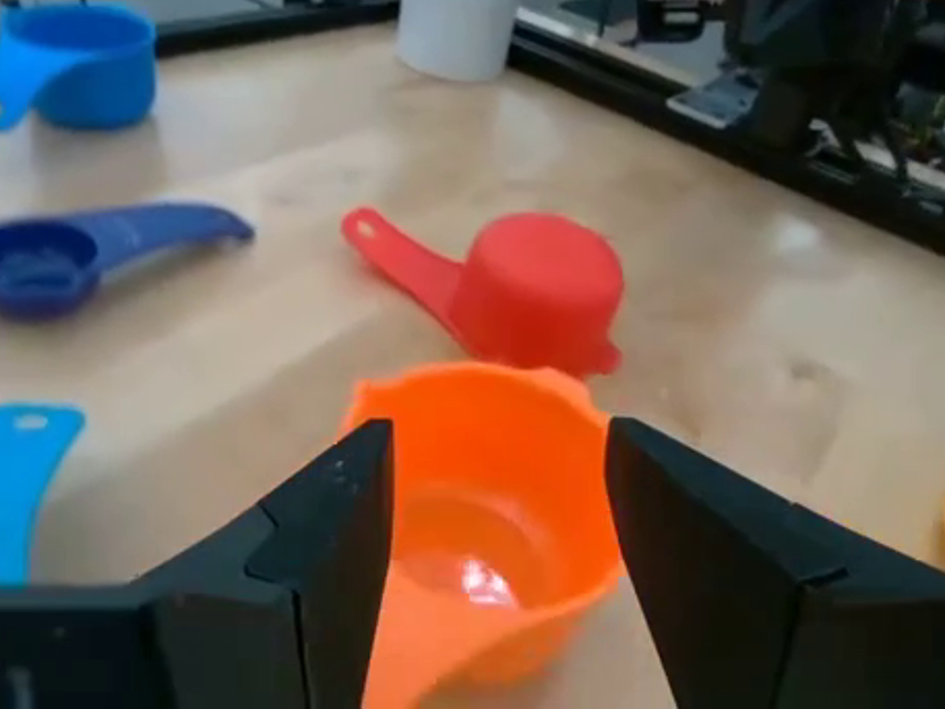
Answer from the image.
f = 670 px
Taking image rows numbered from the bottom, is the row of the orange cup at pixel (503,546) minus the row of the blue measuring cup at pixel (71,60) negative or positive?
negative
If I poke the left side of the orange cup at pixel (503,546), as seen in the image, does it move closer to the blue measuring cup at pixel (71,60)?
no
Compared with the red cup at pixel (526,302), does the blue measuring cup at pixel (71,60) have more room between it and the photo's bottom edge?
yes
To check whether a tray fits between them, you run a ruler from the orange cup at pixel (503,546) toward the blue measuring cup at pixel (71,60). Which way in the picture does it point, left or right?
left
